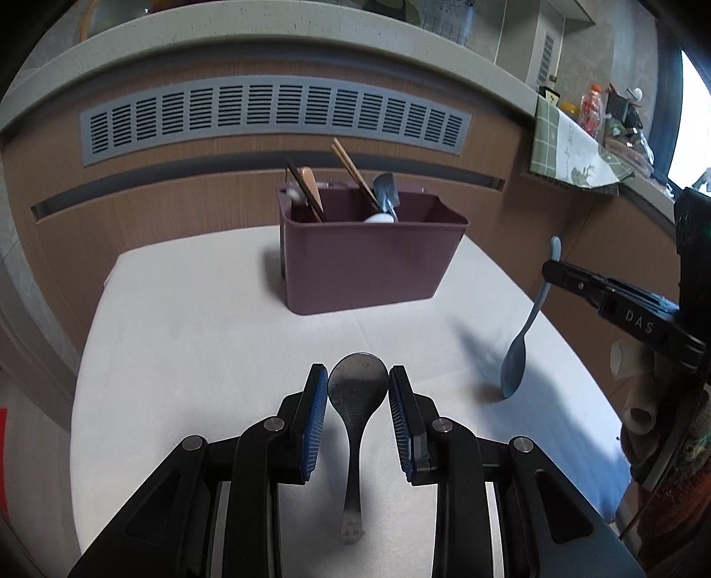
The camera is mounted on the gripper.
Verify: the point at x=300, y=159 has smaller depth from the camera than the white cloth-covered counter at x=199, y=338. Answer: No.
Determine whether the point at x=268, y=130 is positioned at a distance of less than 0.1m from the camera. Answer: No.
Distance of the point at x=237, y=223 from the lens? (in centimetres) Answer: 36.1cm.
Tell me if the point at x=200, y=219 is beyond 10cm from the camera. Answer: Yes.
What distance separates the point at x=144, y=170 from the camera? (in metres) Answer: 0.250m.
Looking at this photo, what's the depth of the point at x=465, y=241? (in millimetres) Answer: 465mm.
